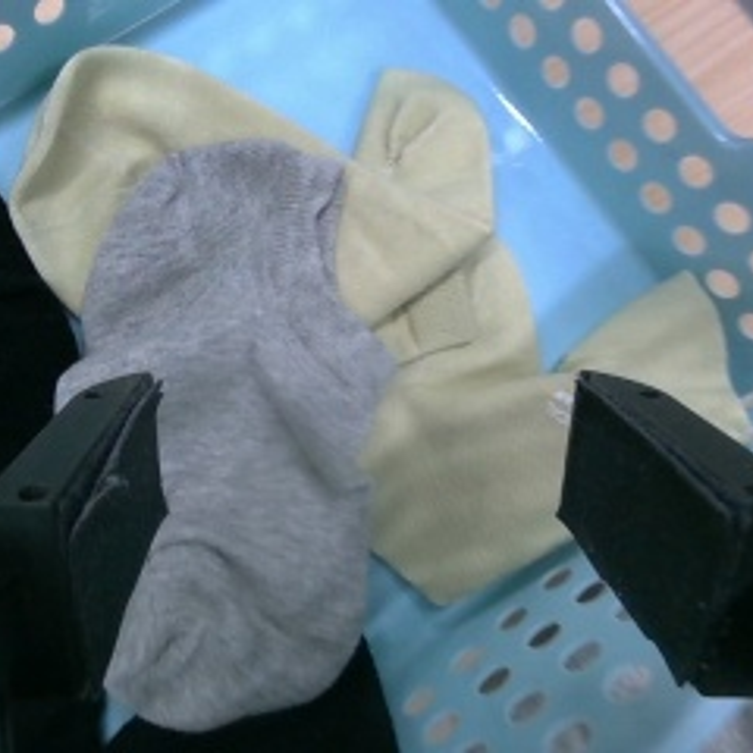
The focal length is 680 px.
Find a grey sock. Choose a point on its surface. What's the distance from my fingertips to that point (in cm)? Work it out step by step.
Where the fingertips would meet: pixel (356, 422), depth ≈ 11.4 cm
Grey sock: pixel (218, 312), depth ≈ 17.1 cm
Ahead = object depth - fingertip depth = 17.1 - 11.4 = 5.7 cm
Right of the fingertips ≈ -3.0 cm
Down from the fingertips ≈ -2.4 cm
Total distance = sqrt(ahead^2 + right^2 + down^2) = sqrt(5.7^2 + (-3.0)^2 + (-2.4)^2) = 6.9 cm
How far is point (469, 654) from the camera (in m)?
0.165
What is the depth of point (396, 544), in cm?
18.1
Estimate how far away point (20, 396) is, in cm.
16.6
